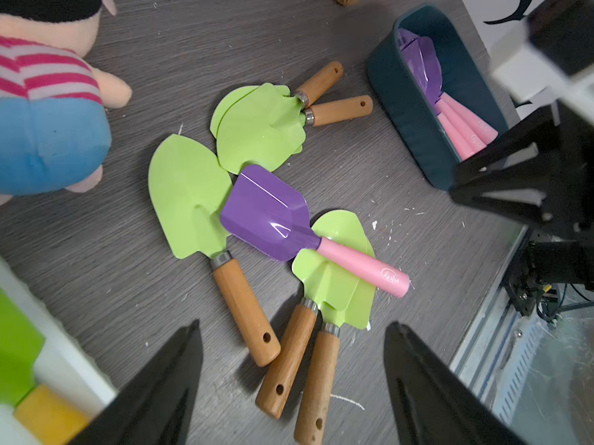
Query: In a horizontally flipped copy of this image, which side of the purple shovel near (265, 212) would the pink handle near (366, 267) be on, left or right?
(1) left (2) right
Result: 1
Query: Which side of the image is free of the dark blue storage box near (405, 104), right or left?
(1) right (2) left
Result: 2
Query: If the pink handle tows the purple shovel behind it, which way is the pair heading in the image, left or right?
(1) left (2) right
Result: 2
